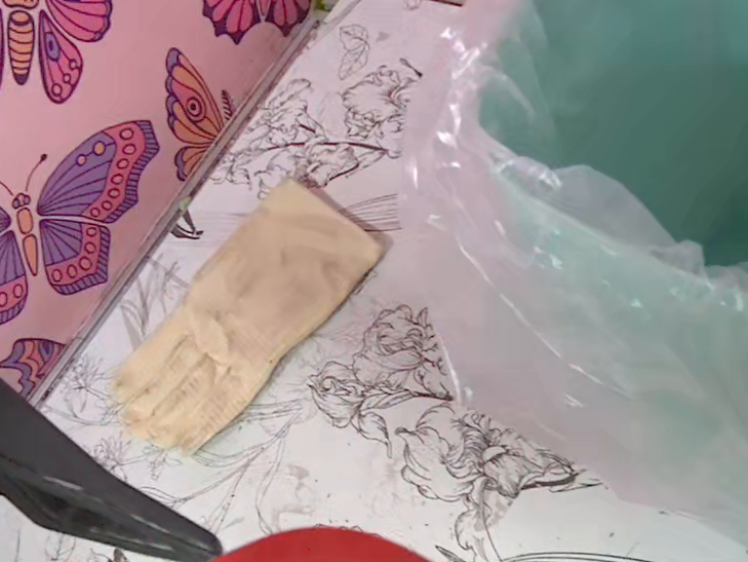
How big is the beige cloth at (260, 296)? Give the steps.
True size ≈ 24.3 cm
Edge pixels: (135, 434), (338, 212)
Size in pixels = √((338 − 135)² + (434 − 212)²) = 301 px
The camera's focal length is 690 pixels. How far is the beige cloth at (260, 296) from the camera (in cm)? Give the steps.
Depth = focal length × true size ÷ size in pixels = 690 × 24.3 ÷ 301 = 55.7 cm
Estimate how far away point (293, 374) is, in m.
0.545
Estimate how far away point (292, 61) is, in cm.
71.1
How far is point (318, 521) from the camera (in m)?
0.485
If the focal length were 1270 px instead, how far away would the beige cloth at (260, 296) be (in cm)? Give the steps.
Depth = focal length × true size ÷ size in pixels = 1270 × 24.3 ÷ 301 = 102.5 cm
